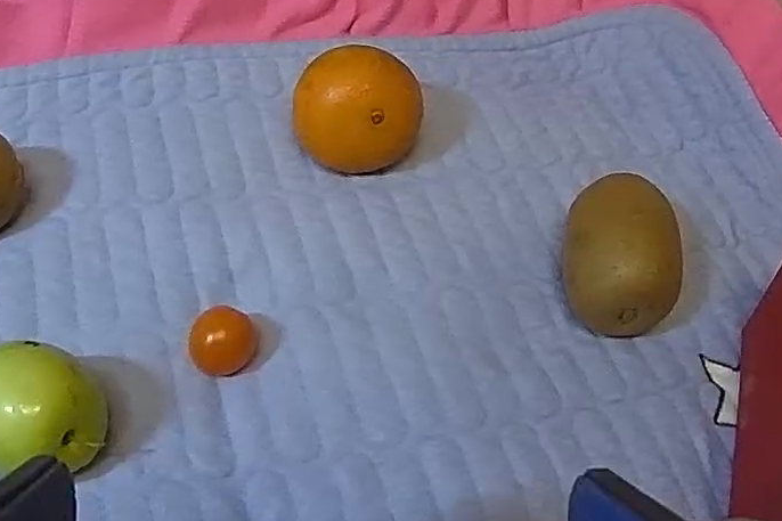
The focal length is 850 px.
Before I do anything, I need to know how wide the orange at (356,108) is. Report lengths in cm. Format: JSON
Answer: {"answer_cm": 5.6}
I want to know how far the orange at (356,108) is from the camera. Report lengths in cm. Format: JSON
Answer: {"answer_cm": 35.6}
